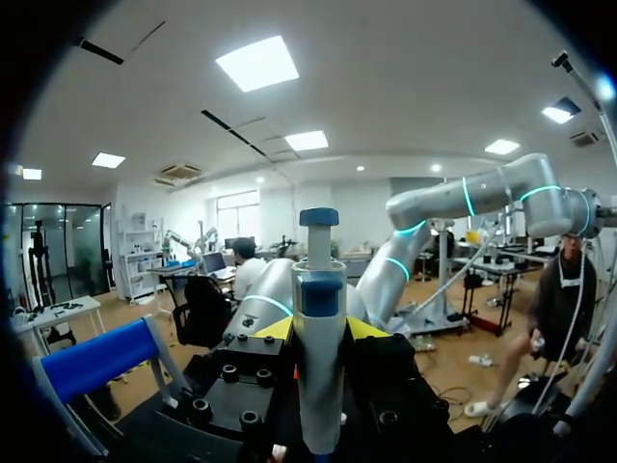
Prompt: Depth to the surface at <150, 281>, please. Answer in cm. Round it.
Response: 333 cm.

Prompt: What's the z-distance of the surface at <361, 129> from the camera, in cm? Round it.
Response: 269 cm.

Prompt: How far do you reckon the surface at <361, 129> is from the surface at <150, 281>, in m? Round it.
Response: 5.06 m.

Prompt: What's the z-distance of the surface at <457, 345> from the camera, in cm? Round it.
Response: 147 cm.

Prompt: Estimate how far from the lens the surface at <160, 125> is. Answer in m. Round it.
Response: 1.64 m.

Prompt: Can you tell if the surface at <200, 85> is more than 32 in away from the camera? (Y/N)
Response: Y.

